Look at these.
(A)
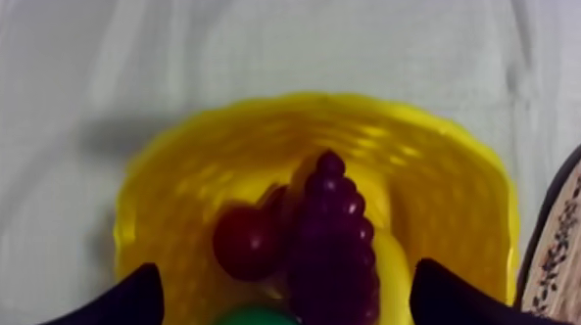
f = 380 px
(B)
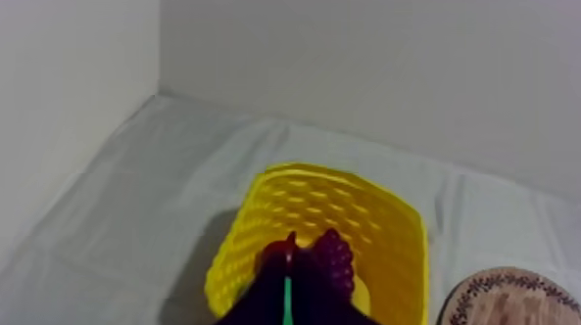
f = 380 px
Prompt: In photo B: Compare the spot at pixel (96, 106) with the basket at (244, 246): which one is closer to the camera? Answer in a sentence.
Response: Between the spot at pixel (96, 106) and the basket at (244, 246), the one more in the foreground is the basket at (244, 246).

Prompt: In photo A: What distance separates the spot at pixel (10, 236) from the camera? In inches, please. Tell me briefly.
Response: The depth of the spot at pixel (10, 236) is 11.4 inches.

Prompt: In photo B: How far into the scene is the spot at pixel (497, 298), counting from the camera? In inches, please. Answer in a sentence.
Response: As far as I can tell, the spot at pixel (497, 298) is 17.1 inches from the camera.

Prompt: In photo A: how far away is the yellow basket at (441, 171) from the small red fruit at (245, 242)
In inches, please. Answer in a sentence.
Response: The small red fruit at (245, 242) and the yellow basket at (441, 171) sit about 4.6 inches from each other.

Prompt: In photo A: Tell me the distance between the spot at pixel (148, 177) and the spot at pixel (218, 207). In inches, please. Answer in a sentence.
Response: Measured point to point, the spot at pixel (148, 177) and the spot at pixel (218, 207) are 2.6 inches apart.

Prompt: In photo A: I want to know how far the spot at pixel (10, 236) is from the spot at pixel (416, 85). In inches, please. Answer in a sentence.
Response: The distance from the spot at pixel (10, 236) to the spot at pixel (416, 85) is 15.3 inches.

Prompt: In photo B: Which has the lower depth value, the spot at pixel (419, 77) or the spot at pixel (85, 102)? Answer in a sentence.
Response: Of the spot at pixel (419, 77) and the spot at pixel (85, 102), the shallower in depth is the spot at pixel (85, 102).

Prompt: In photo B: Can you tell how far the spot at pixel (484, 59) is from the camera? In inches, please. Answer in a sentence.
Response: The spot at pixel (484, 59) appears at a camera distance of 22.0 inches.

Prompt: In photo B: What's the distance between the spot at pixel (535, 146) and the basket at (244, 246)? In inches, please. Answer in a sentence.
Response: The vector from the spot at pixel (535, 146) to the basket at (244, 246) has a length of 22.7 inches.

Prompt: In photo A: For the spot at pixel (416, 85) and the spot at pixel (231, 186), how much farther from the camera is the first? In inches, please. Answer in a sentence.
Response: The distance from the camera to the spot at pixel (416, 85) minus the distance to the spot at pixel (231, 186) comes out to 1.5 inches.

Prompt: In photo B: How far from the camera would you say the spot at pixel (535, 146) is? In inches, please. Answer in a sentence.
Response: The picture puts the spot at pixel (535, 146) at a depth of 24.1 inches.

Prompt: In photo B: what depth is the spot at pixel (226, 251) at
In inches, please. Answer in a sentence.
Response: The camera is separated from the spot at pixel (226, 251) by 12.6 inches.

